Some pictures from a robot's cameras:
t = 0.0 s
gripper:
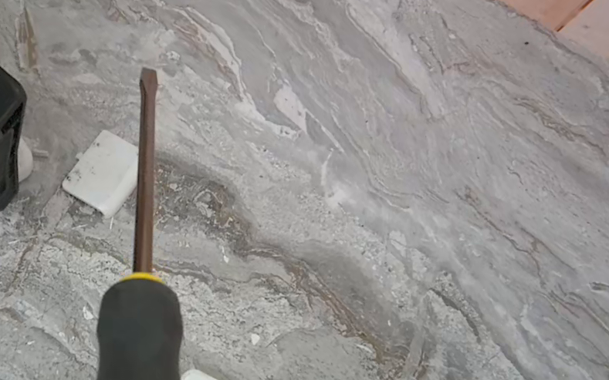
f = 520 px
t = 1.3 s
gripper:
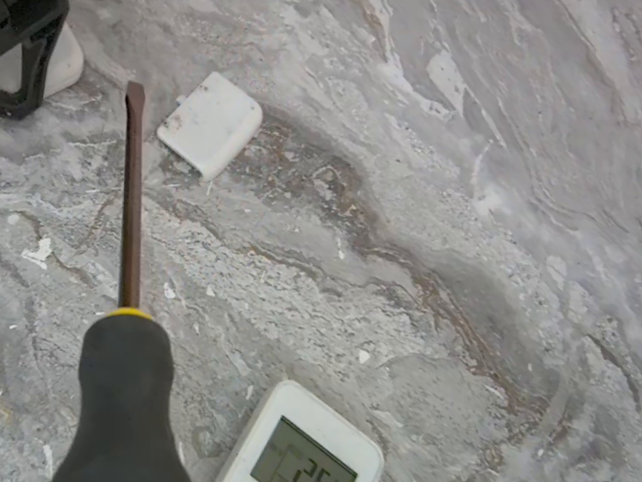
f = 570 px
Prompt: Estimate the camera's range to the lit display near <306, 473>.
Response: 23.9 centimetres

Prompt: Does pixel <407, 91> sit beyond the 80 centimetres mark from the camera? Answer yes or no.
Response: no

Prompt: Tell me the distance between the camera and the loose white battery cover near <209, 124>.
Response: 28.2 centimetres

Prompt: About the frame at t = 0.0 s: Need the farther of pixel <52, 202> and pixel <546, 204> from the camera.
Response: pixel <546, 204>

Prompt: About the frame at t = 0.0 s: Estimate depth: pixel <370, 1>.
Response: 47.6 centimetres

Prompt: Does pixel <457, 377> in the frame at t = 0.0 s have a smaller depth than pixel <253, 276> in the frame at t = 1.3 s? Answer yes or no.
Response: no

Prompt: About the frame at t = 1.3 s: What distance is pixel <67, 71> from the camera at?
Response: 25.2 centimetres

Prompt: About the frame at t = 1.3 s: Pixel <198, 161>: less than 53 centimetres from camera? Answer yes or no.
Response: yes

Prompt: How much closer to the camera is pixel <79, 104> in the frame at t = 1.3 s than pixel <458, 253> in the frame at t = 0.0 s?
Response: 12.7 centimetres

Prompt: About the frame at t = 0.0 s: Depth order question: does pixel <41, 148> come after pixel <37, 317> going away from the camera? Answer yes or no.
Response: yes

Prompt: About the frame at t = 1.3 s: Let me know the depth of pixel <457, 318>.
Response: 31.7 centimetres

